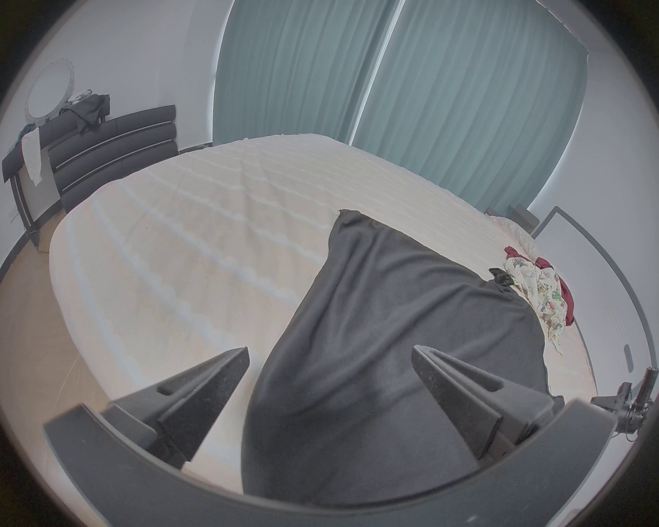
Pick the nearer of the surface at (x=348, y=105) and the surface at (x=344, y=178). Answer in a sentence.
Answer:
Between the surface at (x=348, y=105) and the surface at (x=344, y=178), the one more in the foreground is the surface at (x=344, y=178).
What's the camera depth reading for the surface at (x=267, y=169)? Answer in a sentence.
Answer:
The surface at (x=267, y=169) is at a depth of 43.2 centimetres.
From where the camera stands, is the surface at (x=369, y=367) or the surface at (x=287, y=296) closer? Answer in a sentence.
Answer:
From the camera's viewpoint, the closer of the surface at (x=369, y=367) and the surface at (x=287, y=296) is the surface at (x=369, y=367).
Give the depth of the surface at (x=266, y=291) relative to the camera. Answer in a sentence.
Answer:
From the lens, the surface at (x=266, y=291) is about 19.3 centimetres away.
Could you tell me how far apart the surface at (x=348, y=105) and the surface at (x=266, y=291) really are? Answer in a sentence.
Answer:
The distance from the surface at (x=348, y=105) to the surface at (x=266, y=291) is 161.2 centimetres.
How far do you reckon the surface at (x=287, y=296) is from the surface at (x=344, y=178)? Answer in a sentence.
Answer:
The distance of the surface at (x=287, y=296) from the surface at (x=344, y=178) is about 45.9 centimetres.
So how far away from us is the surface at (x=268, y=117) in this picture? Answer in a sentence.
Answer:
The surface at (x=268, y=117) has a depth from the camera of 132.8 centimetres.
